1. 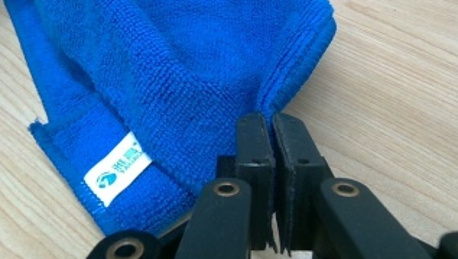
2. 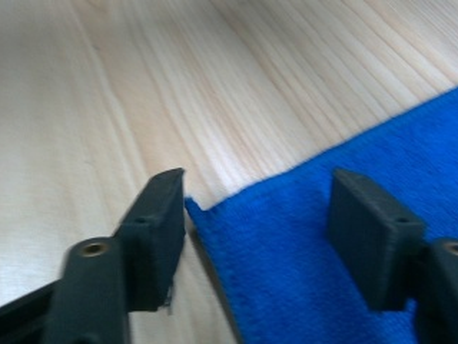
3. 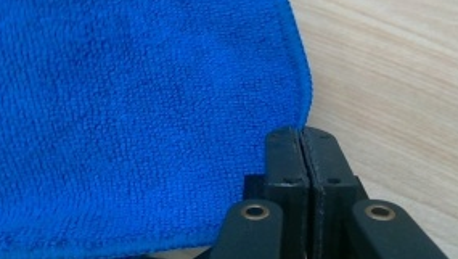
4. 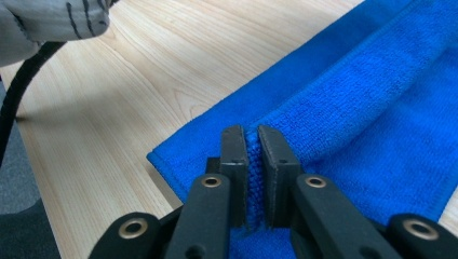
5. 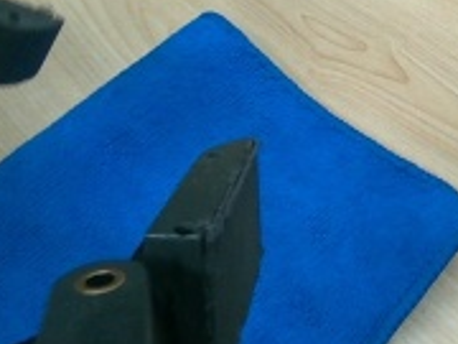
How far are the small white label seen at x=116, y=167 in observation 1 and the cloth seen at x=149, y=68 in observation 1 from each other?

About 4.1 cm.

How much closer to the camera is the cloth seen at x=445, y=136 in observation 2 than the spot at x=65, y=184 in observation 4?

4.2 cm.

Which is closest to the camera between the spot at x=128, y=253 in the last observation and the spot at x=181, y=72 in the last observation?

The spot at x=128, y=253 in the last observation.

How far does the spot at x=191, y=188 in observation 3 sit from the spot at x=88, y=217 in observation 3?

About 3.1 cm.

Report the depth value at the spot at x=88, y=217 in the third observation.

About 10.7 cm.

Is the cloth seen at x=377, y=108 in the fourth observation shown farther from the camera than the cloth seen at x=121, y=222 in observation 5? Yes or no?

No.

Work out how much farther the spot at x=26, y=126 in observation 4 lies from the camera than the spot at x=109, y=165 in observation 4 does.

About 3.5 cm.

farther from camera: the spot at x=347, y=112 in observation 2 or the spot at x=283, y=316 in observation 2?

The spot at x=347, y=112 in observation 2.

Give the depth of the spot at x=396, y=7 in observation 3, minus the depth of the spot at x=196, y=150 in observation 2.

4.9 cm.

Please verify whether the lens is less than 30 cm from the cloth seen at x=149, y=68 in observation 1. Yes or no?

Yes.

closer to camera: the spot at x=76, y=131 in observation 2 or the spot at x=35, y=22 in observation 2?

The spot at x=76, y=131 in observation 2.

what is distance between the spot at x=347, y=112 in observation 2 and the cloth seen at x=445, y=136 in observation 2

About 4.1 cm.

